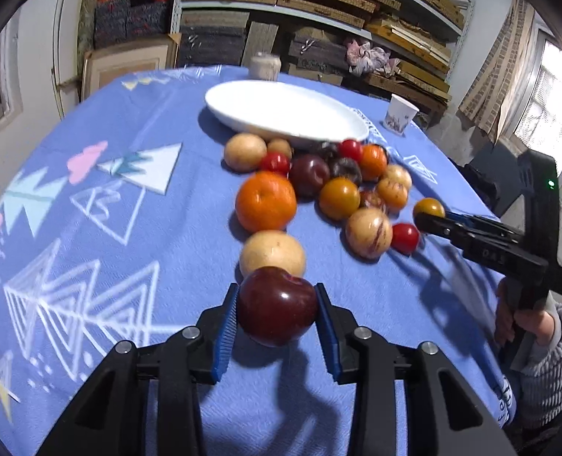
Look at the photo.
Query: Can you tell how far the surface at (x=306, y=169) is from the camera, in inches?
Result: 8.0 inches from the camera.
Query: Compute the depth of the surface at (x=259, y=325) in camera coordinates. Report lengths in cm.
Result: Its depth is about 9.1 centimetres.
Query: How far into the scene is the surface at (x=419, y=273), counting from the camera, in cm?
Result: The camera is 19.2 centimetres from the surface at (x=419, y=273).
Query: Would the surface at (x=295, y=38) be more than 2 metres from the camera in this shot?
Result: no
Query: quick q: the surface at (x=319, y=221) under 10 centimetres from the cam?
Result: no
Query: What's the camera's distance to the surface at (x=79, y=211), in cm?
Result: It's 15.3 centimetres away.
